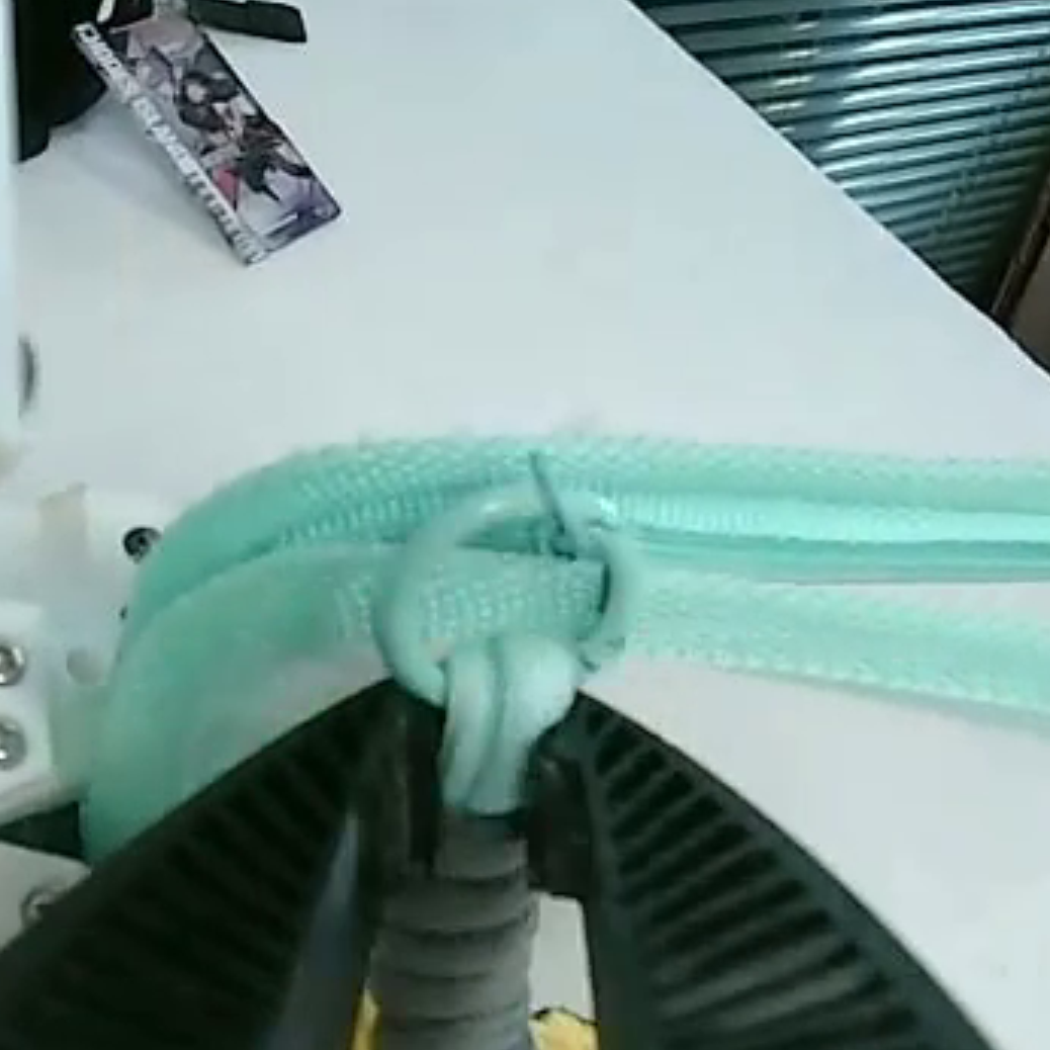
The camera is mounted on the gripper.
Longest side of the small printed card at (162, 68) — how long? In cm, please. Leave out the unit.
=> 9.2
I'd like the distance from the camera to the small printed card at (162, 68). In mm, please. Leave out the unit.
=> 474
